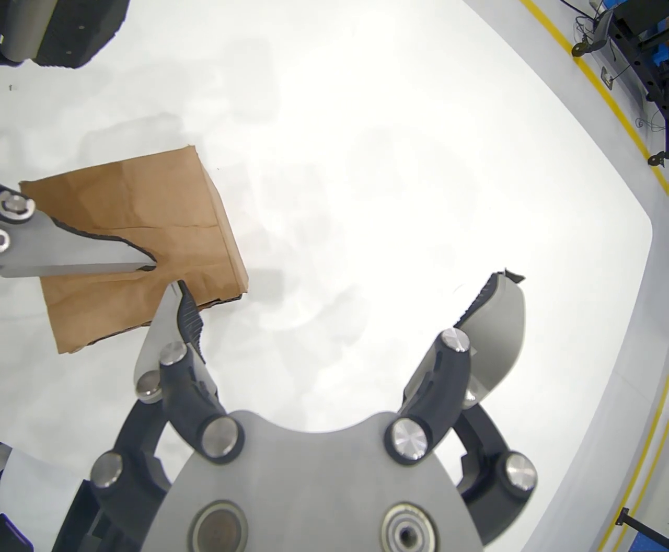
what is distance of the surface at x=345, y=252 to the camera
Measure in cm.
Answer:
23.3cm
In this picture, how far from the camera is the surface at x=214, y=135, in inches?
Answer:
7.9in
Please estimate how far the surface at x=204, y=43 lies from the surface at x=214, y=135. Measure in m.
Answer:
0.078m
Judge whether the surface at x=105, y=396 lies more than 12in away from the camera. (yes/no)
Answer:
no
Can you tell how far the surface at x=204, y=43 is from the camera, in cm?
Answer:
19.5cm
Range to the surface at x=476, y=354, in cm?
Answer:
7.6cm
